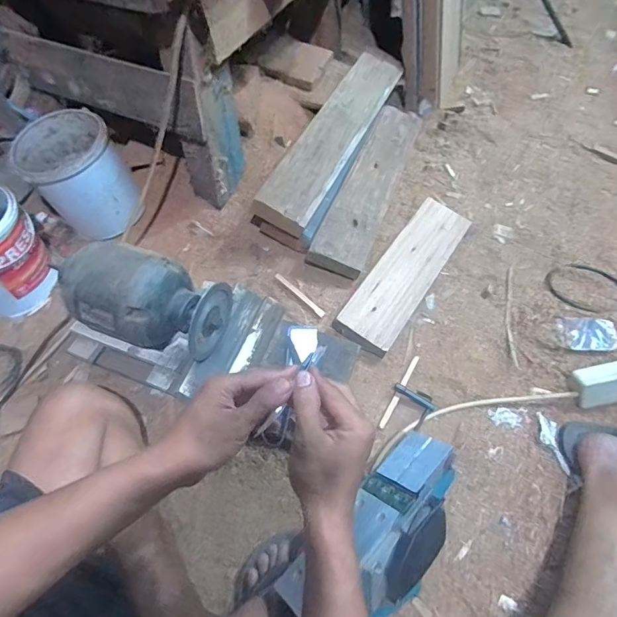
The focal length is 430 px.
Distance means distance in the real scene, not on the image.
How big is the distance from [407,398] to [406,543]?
27.1 centimetres

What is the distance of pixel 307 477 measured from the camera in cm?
35.7

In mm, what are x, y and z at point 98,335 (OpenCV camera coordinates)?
(-356, 45, 726)

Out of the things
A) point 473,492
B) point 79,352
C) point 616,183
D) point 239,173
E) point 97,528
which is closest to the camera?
point 97,528

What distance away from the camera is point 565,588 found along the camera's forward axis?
0.536 metres

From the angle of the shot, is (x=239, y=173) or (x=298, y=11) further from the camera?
(x=298, y=11)

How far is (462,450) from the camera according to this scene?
693mm

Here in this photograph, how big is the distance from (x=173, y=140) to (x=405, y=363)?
665 millimetres

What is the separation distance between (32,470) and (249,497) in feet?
0.991

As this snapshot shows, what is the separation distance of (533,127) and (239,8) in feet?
2.873

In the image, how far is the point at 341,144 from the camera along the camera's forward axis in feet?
3.122

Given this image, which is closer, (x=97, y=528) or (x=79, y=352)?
(x=97, y=528)

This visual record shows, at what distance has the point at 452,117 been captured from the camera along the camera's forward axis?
118.5 centimetres

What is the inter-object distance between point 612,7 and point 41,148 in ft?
7.213

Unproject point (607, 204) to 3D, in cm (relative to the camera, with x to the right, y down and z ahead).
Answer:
(70.9, -24.6, 101.5)

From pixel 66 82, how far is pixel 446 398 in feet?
3.158

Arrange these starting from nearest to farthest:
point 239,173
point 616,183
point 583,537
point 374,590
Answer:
point 374,590, point 583,537, point 239,173, point 616,183

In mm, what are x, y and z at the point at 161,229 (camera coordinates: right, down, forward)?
(-326, -175, 947)

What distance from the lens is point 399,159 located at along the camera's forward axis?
1.022 meters

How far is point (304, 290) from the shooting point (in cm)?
85.5

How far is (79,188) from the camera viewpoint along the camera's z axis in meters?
0.818

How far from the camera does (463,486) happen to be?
0.665m
